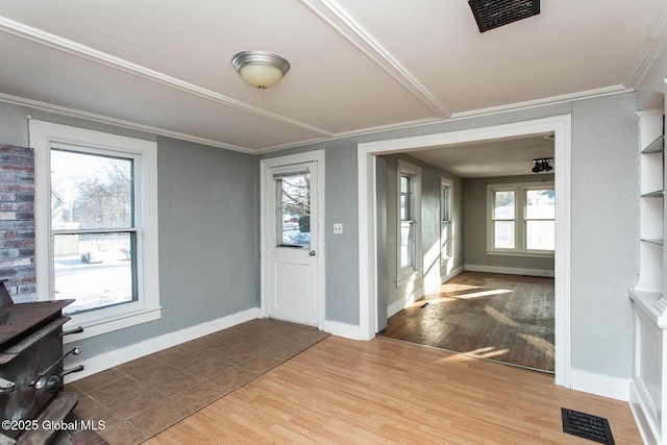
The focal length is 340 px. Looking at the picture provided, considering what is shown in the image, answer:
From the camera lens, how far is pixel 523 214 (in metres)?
7.70

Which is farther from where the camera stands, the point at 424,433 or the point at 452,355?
the point at 452,355

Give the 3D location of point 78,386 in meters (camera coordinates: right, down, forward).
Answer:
(-2.07, 1.33, 2.75)

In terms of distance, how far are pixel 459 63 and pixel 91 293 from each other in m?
3.49

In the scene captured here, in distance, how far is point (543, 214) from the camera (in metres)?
7.52

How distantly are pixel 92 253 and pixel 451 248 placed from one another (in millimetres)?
6368

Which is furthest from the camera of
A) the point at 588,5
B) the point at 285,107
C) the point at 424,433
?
the point at 285,107

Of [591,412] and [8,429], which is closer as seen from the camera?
[8,429]

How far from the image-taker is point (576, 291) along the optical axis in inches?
104

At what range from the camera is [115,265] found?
322 cm

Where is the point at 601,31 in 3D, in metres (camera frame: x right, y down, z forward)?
(1.35, -0.96, 1.71)

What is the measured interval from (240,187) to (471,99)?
2.90 m

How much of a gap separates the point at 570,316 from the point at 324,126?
2.71 metres

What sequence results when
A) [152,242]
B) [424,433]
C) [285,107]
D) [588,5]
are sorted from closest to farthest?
1. [588,5]
2. [424,433]
3. [285,107]
4. [152,242]

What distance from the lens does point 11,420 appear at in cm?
165

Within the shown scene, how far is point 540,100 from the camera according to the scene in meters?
2.70

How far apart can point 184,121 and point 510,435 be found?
3499 millimetres

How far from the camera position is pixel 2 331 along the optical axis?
5.63 feet

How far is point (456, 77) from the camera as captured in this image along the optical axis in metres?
2.26

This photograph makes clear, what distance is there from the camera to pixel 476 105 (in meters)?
2.84

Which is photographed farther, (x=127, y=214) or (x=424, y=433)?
(x=127, y=214)

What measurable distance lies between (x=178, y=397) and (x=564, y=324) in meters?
3.05

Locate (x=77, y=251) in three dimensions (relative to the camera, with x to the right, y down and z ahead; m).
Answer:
(-2.23, 0.25, 2.96)
